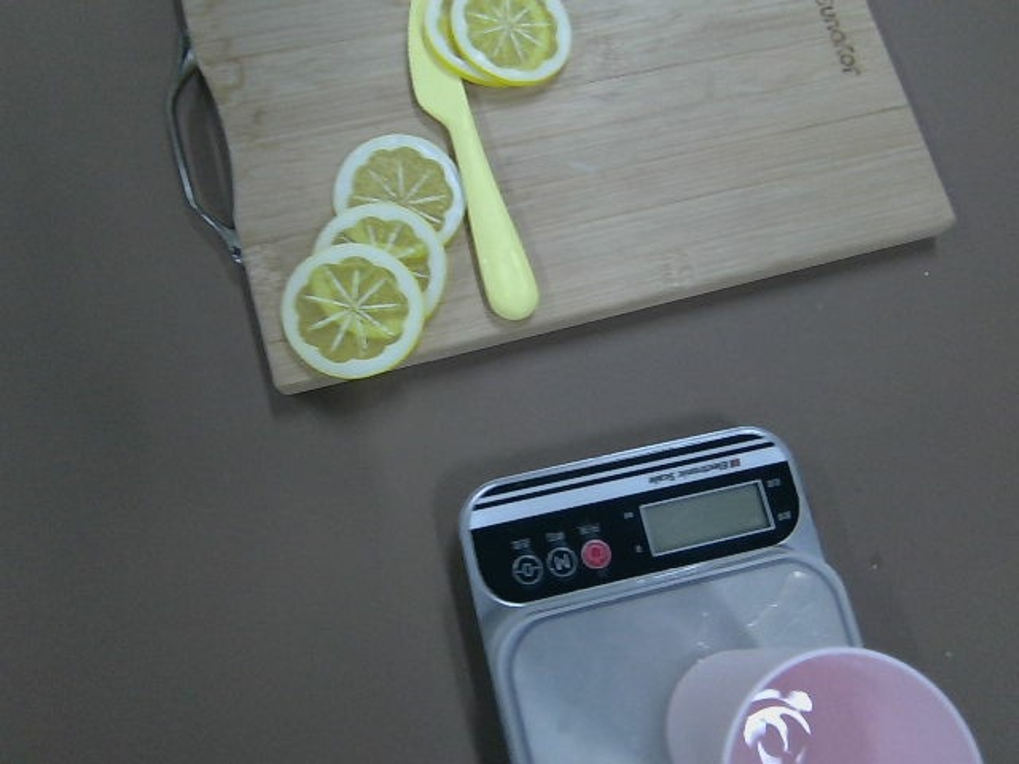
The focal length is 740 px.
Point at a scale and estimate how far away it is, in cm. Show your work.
Location: (624, 565)
Endpoints: (484, 643), (828, 567)
Size in pixels = √((828 − 484)² + (643 − 567)²) = 352 px
True size ≈ 14.0 cm
Distance from the camera = focal length × true size / size in pixels = 740 × 14.0 / 352 = 29.4 cm
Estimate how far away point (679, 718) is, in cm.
26.3
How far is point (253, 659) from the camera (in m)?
0.30
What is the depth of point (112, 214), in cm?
33.6
